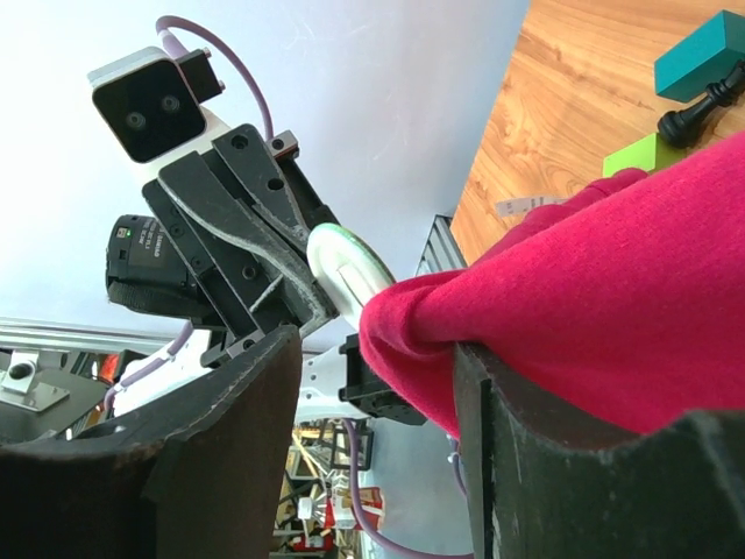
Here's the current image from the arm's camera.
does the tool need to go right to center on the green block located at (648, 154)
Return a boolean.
True
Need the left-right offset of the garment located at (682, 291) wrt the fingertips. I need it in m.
About 0.068 m to the right.
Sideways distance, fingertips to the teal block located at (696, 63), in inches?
Should be 7.1 in to the right.
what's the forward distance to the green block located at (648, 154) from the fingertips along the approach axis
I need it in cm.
About 18.1 cm along the axis.
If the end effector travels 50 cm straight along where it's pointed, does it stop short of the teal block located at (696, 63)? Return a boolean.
False
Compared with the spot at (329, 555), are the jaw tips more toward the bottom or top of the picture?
The jaw tips are closer to the top edge than the spot at (329, 555).
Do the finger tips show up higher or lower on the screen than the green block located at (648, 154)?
The finger tips are lower in the picture.
